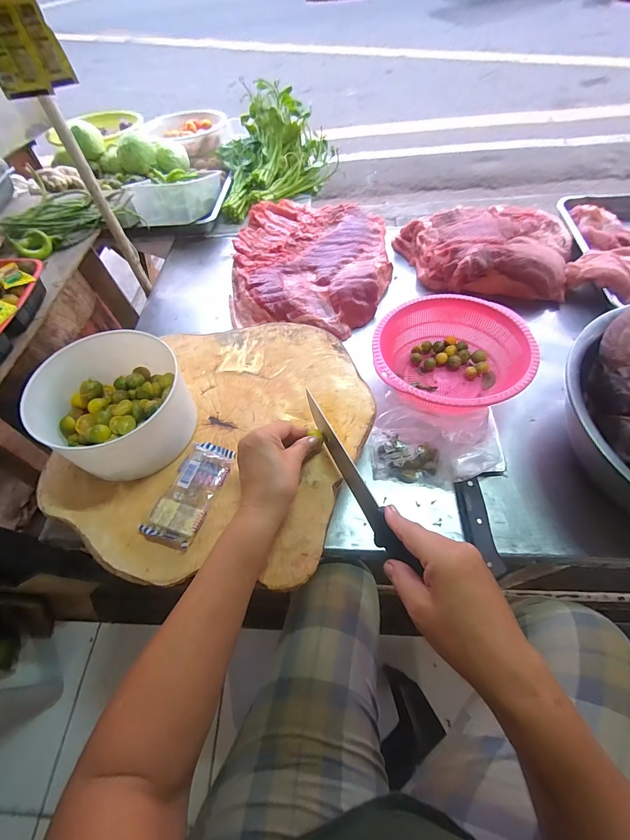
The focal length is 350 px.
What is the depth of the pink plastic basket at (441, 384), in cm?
56.7
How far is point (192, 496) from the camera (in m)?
0.41
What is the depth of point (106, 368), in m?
0.39
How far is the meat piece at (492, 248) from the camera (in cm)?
73.5
